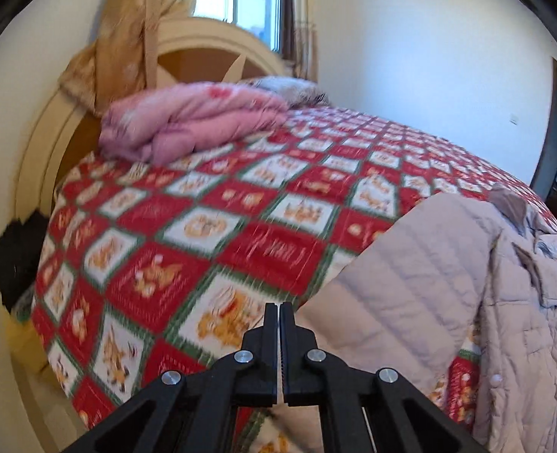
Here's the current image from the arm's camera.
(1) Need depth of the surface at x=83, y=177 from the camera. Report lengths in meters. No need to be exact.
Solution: Its depth is about 0.48 m.
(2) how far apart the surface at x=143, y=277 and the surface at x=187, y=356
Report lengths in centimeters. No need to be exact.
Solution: It comes to 10 cm.
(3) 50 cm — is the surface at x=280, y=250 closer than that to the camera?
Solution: yep
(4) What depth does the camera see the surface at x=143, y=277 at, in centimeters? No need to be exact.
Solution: Its depth is about 22 cm.
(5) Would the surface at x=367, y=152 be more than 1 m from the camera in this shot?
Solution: nope
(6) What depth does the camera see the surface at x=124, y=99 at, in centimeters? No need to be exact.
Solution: It's roughly 61 cm from the lens.
